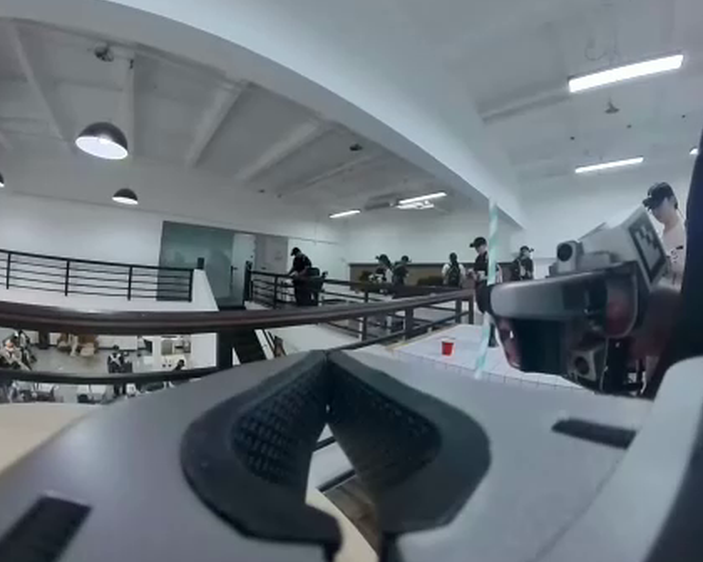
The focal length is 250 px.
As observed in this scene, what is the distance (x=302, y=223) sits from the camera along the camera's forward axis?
283.11 inches

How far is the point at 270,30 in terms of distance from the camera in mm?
836

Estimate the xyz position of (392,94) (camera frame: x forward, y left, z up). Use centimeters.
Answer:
(156.0, -33.8, 137.4)

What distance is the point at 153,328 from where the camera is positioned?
74.0 cm

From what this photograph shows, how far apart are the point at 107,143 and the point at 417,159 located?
109.69 inches

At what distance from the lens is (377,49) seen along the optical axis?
1435mm

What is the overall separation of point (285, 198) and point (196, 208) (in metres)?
2.503

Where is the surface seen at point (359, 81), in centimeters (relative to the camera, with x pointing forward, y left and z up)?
(129.0, -7.3, 125.6)

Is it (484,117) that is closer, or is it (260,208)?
(484,117)

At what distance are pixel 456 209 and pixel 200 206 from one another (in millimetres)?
6469

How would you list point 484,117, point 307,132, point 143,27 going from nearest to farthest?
point 143,27, point 484,117, point 307,132

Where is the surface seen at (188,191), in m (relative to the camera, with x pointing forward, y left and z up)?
(5.285, 4.100, 2.135)

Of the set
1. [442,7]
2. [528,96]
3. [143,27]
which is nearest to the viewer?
[143,27]

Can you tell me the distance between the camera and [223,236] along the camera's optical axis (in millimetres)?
6278

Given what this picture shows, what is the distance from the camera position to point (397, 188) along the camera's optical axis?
6229 mm

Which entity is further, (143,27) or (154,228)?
(154,228)

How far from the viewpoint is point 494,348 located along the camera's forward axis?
4.531ft

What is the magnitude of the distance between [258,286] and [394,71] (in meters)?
6.091

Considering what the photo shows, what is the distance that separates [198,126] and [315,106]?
12.632 feet

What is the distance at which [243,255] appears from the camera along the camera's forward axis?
264.31 inches

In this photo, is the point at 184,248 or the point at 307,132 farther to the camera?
the point at 184,248

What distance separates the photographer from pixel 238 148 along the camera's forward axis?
14.595 ft

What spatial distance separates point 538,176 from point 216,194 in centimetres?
789.9
